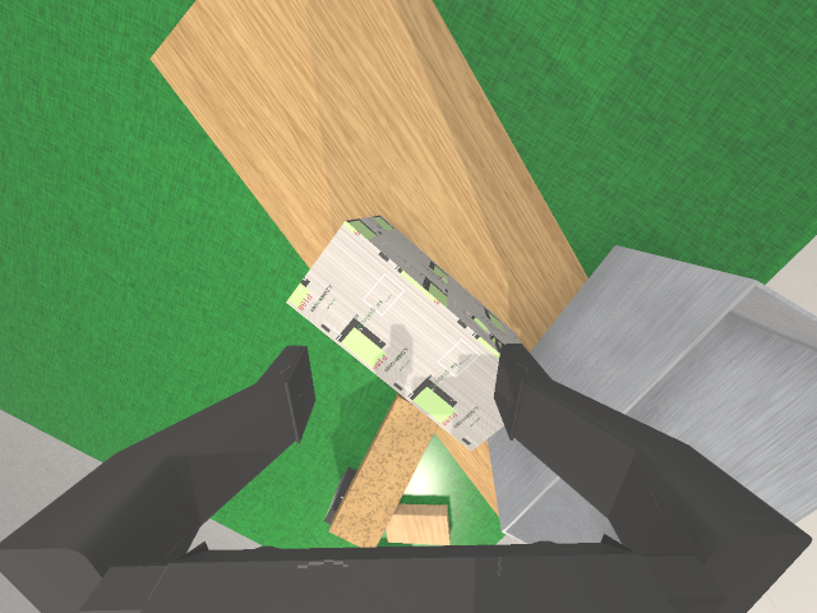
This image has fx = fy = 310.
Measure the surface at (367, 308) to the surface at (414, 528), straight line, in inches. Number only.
13.4
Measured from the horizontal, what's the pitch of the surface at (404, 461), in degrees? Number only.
22
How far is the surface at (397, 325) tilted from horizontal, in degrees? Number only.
0
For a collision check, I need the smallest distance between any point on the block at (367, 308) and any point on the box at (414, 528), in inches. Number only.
7.4
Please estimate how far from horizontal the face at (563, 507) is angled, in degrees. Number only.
90
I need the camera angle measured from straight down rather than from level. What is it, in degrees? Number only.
20
